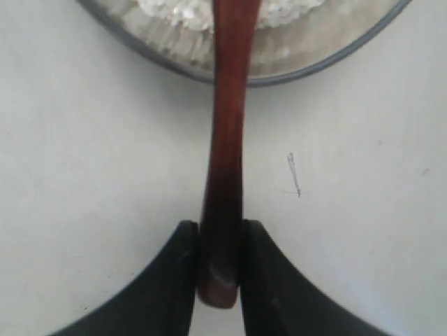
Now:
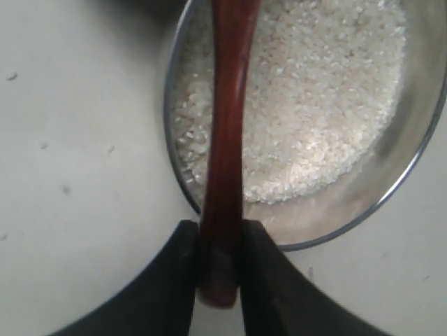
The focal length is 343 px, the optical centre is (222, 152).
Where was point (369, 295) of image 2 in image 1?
[357, 186]
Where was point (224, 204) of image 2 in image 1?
moved
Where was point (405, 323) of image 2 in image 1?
[393, 217]
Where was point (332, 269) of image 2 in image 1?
[315, 153]
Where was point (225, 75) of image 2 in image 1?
moved
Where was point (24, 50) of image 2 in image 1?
out of view
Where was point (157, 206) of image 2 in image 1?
[68, 49]
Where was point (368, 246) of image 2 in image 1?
[359, 126]
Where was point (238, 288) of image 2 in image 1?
on the gripper
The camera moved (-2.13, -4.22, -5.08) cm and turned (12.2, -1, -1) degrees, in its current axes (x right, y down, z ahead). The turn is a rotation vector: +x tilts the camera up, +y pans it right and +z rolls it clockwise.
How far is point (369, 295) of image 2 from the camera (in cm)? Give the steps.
Same point in image 1: (357, 186)
Lens distortion: small
Without the rotation = (357, 186) rotated by (-12.2, 1, 1) degrees = (369, 266)
Shift in y = 266 - 295 = -29 px
Pixels from centre = 266 - 152 = 114 px
Depth = (focal length * move down - pixels from centre * move ahead) / shift = (343 * (-4.22) - 114 * (-5.08)) / (-29) = (-1447.46 - (-579.12)) / (-29) = -868.34 / (-29) = 29.9 cm
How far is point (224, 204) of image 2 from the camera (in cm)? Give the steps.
Same point in image 1: it moved, so can't triangulate
Estimated depth: about 9.7 cm
